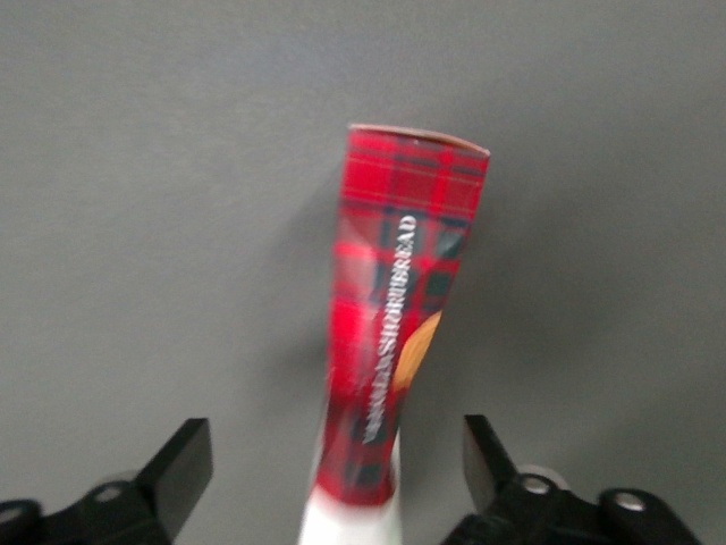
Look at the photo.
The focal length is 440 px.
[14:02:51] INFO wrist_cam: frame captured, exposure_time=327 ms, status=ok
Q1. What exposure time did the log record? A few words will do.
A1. 327 ms

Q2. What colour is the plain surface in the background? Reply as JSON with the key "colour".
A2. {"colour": "grey"}

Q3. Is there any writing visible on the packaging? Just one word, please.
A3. Yes

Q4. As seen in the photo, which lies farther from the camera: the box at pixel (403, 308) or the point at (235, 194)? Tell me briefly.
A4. The point at (235, 194) is more distant.

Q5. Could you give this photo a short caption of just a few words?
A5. Shortbread package near a gripper

